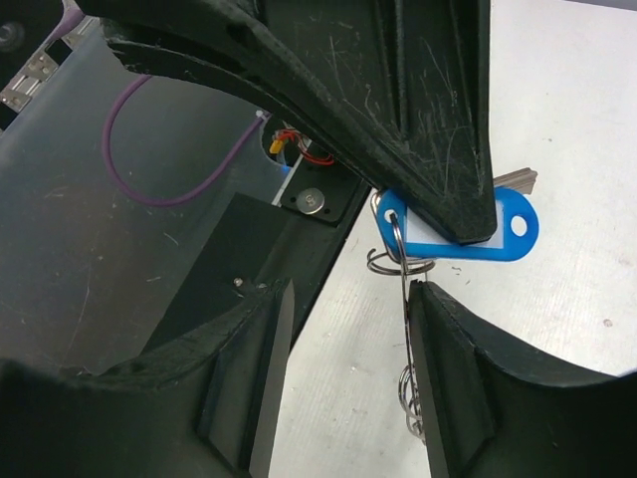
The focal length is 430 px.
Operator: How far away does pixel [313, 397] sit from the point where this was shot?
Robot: Approx. 37.3 centimeters.
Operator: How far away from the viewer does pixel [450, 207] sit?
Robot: Approx. 11.3 centimeters.
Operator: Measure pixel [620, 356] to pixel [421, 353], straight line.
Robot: Approx. 29.6 centimeters.
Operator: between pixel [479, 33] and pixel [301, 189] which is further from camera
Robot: Pixel [301, 189].
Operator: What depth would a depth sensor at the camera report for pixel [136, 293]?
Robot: Approx. 45.9 centimeters.
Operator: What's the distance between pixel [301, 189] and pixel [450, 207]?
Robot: Approx. 34.8 centimeters.
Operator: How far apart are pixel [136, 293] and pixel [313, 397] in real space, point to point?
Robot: Approx. 21.6 centimeters.
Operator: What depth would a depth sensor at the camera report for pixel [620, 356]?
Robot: Approx. 32.4 centimeters.
